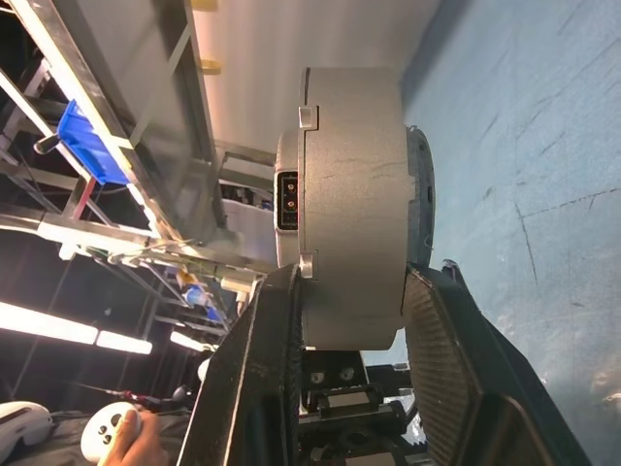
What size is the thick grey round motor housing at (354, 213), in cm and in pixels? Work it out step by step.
Real size ≈ 7.9 cm
Endpoints: (354, 69), (354, 349)
Apparent size = 349 - 69 = 280 px
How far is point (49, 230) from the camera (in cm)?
88.4
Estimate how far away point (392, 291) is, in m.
0.094
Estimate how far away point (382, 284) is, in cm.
9.3
